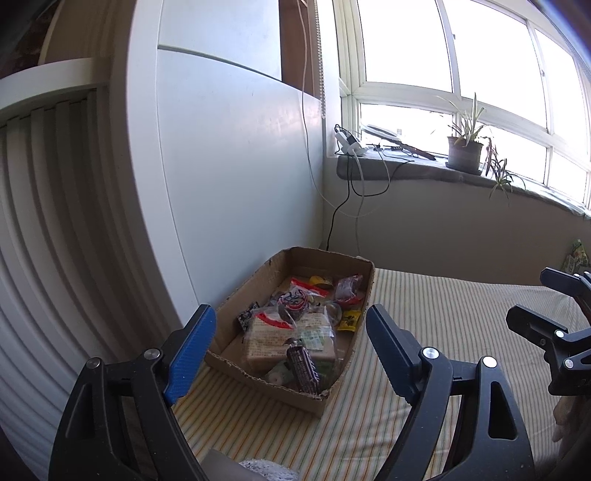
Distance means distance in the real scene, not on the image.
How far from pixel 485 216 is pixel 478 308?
0.457 m

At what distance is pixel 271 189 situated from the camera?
16.70 inches

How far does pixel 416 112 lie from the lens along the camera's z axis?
3.586 feet

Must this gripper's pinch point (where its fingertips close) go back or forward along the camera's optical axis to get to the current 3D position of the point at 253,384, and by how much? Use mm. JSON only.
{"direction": "forward", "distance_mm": 78}

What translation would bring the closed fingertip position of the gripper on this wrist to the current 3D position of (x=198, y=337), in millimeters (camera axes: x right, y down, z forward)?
(-40, 5, -43)

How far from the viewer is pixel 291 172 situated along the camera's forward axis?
50.0 cm

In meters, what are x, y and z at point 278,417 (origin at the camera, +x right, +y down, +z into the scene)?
(-0.014, 0.187, 0.197)

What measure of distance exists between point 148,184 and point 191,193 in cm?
6.7

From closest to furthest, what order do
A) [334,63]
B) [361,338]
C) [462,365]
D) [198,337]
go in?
[462,365] → [198,337] → [361,338] → [334,63]

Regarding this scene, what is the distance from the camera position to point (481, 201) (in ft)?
1.810

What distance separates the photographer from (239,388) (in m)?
0.231

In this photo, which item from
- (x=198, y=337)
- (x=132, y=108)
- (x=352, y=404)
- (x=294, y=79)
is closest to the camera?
(x=198, y=337)

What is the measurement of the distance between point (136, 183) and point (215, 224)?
0.136 m

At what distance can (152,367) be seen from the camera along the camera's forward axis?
6.0cm

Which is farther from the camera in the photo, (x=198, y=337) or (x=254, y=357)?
(x=254, y=357)

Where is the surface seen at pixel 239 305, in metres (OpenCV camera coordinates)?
(-0.074, 0.085, 0.315)

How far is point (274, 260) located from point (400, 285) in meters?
0.246

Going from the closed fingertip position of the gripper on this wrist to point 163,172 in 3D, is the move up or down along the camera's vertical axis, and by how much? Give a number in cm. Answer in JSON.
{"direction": "up", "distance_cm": 10.6}

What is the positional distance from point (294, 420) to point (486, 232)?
81.3 cm

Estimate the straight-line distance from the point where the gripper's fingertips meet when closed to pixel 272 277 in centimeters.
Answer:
26.6

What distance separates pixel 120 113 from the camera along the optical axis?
0.129 metres

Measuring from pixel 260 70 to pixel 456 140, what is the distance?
0.636m

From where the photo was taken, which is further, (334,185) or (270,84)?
(334,185)

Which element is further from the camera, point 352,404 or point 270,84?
point 270,84

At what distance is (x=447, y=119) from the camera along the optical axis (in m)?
1.022

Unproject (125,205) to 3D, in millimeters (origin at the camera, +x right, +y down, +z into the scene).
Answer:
(-162, -40, 178)

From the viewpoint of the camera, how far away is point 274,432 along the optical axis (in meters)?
0.180
